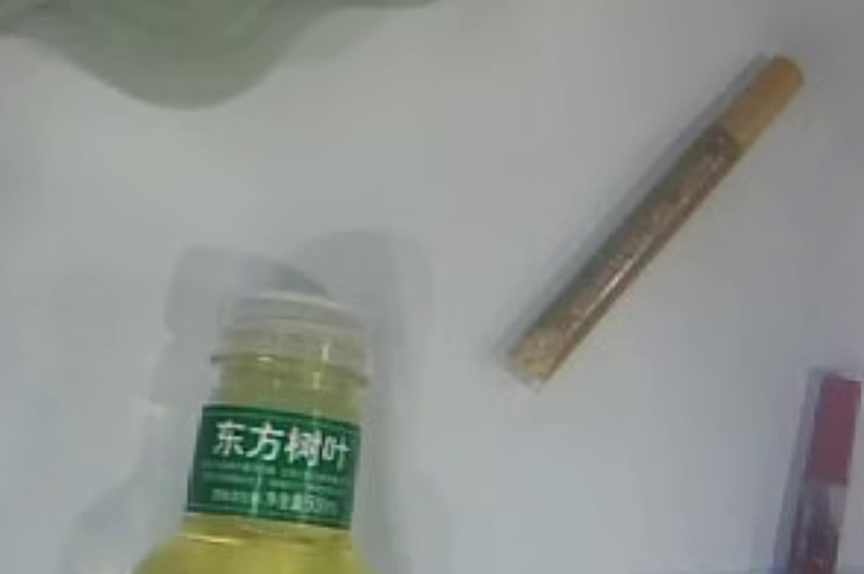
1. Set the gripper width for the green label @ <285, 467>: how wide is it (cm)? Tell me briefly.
The physical width of the green label @ <285, 467> comes out to 2.6 cm.
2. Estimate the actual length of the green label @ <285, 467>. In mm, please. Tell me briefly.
Measured along its longest side, the green label @ <285, 467> is about 39 mm.
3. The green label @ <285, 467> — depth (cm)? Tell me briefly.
The green label @ <285, 467> sits 35.3 cm from the camera.
